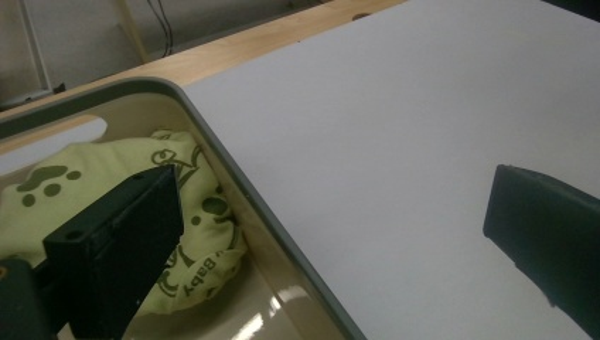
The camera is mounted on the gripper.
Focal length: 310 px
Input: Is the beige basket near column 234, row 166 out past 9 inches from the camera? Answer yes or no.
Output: No.
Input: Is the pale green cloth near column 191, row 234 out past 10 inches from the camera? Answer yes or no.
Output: No.
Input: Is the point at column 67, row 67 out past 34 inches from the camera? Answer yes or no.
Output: Yes.
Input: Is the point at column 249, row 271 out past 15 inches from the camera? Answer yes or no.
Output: No.
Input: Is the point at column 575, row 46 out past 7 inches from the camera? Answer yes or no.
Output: Yes.
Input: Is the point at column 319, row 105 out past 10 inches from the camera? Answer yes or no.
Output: Yes.
